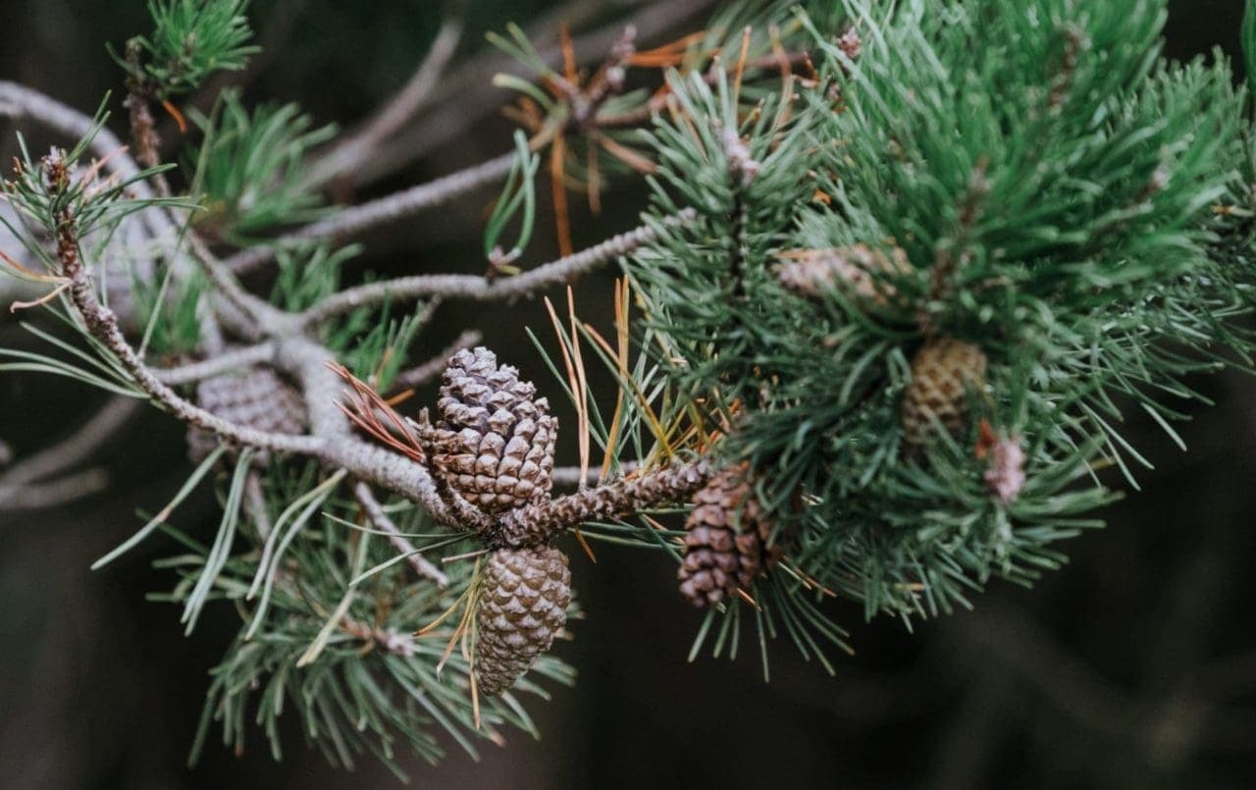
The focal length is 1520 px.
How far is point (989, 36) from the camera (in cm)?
36.2
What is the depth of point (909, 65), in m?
0.359
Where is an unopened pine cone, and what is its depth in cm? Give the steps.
Position in the image: (493, 434)
Opposite edges: (467, 350), (515, 507)
Size in pixels = sqrt((515 - 467)^2 + (507 - 350)^2) = 164 px
Real size ≈ 4.3 cm
Depth = focal length * real size / size in pixels = 1520 * 4.3 / 164 = 39.9 cm
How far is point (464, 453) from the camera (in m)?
0.392
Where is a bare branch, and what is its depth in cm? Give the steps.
Position in the image: (487, 284)
Opposite edges: (301, 318), (694, 216)
Size in pixels = sqrt((694 - 301)^2 + (318 - 216)^2) = 406 px
Real size ≈ 13.3 cm
Depth = focal length * real size / size in pixels = 1520 * 13.3 / 406 = 49.8 cm
